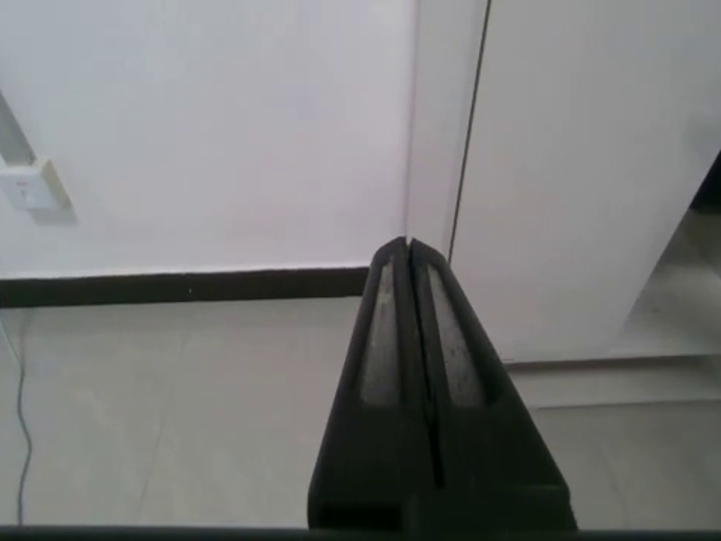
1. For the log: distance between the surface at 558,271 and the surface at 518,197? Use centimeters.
10.6
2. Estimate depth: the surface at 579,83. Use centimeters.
33.6
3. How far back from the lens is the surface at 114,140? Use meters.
0.605
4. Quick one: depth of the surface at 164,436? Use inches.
25.2
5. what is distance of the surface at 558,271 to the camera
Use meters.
0.463
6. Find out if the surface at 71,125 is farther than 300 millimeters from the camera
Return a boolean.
true
